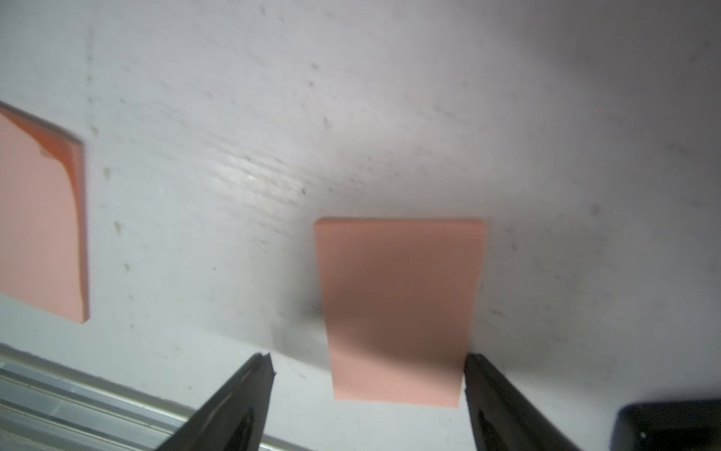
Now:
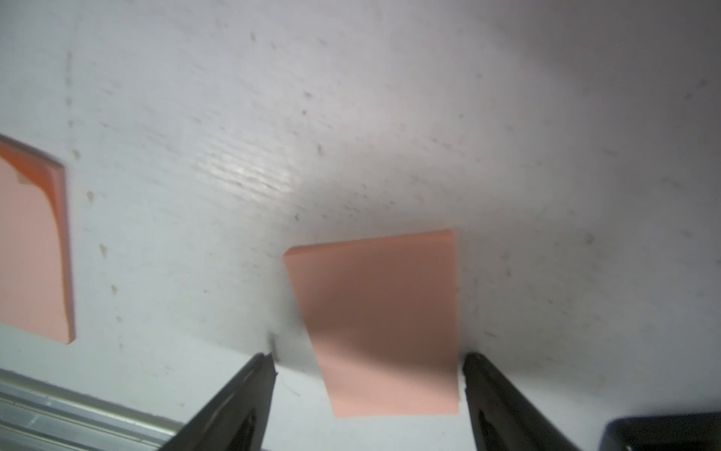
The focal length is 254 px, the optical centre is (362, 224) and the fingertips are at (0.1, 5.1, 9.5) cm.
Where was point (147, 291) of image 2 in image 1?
[158, 269]
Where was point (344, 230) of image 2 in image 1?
[350, 204]
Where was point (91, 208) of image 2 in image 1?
[107, 185]
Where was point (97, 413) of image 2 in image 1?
[109, 397]
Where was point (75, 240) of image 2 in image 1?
[91, 217]
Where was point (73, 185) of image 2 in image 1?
[91, 162]
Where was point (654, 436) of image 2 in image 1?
[667, 422]
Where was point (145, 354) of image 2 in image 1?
[154, 335]
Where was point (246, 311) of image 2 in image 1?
[254, 288]
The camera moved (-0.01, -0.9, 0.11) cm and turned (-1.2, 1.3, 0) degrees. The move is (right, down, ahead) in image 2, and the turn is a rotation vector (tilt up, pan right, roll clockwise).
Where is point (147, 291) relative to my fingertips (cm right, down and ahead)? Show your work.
Same point in image 1: (158, 269)
Lens distortion: small
Without the rotation = (158, 269) rotated by (1.2, -1.3, 0) degrees = (149, 264)
Disparity in y = 264 - 291 = -27 px
Pixels from centre = 264 - 224 = 40 px
Depth = (focal length * move down - pixels from centre * move ahead) / disparity = (254 * (-0.9) - 40 * 0.11) / (-27) = (-228.6 - 4.4) / (-27) = -233 / (-27) = 8.6 cm
Right of the camera = (x - centre x) * depth / focal length = (147 - 362) * 8.6 / 254 = -7.3 cm
Down from the camera = (y - centre y) * depth / focal length = (291 - 224) * 8.6 / 254 = 2.3 cm
Offset = (right, down, depth) - fingertips = (-7.3, 2.3, 8.6) - (0.1, 5.1, 9.5) = (-7.4, -2.8, -0.9) cm
Would the fingertips close on that exact spot? no
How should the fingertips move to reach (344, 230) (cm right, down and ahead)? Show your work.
Same point in image 1: (350, 204)
Lens distortion: small
Without the rotation = (350, 204) rotated by (1.2, -1.3, 0) degrees = (344, 199)
Disparity in y = 199 - 230 = -31 px
Pixels from centre = 199 - 224 = -25 px
Depth = (focal length * move down - pixels from centre * move ahead) / disparity = (254 * (-0.9) - (-25) * 0.11) / (-31) = (-228.6 - (-2.75)) / (-31) = -225.85 / (-31) = 7.3 cm
Right of the camera = (x - centre x) * depth / focal length = (344 - 362) * 7.3 / 254 = -0.5 cm
Down from the camera = (y - centre y) * depth / focal length = (230 - 224) * 7.3 / 254 = 0.2 cm
Offset = (right, down, depth) - fingertips = (-0.5, 0.2, 7.3) - (0.1, 5.1, 9.5) = (-0.6, -4.9, -2.2) cm
Would the fingertips close on that exact spot? no
